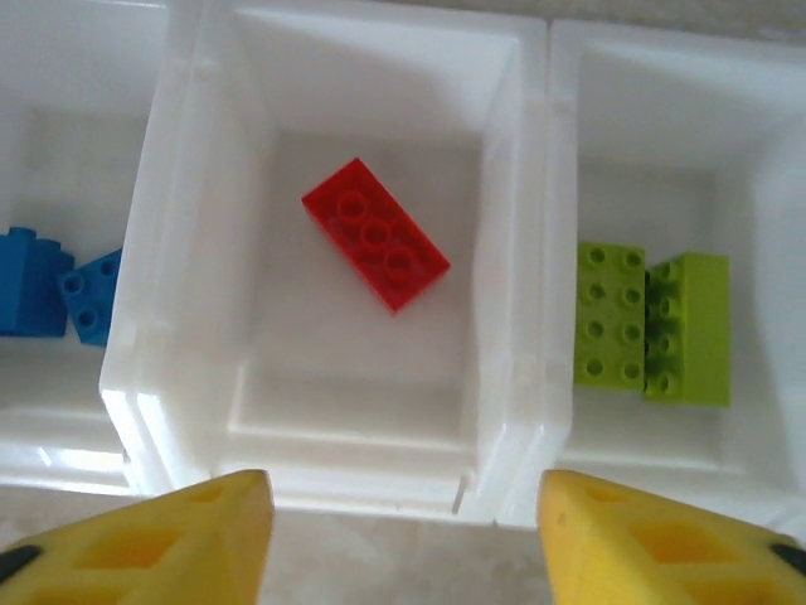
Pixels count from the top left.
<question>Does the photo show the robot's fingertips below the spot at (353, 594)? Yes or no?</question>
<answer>No.</answer>
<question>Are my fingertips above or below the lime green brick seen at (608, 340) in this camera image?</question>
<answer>The fingertips appear below the lime green brick seen at (608, 340) in the camera image.</answer>
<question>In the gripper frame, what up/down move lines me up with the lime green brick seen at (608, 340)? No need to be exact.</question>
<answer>It's 3 cm down.</answer>
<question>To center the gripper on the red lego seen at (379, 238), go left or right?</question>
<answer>Left, as far as I can tell.</answer>
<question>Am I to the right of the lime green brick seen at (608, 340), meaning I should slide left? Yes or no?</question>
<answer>no</answer>
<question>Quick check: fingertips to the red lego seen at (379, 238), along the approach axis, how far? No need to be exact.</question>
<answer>Around 14 cm forward.</answer>
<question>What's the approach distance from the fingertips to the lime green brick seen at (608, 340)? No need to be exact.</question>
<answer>That'd be 11 cm.</answer>
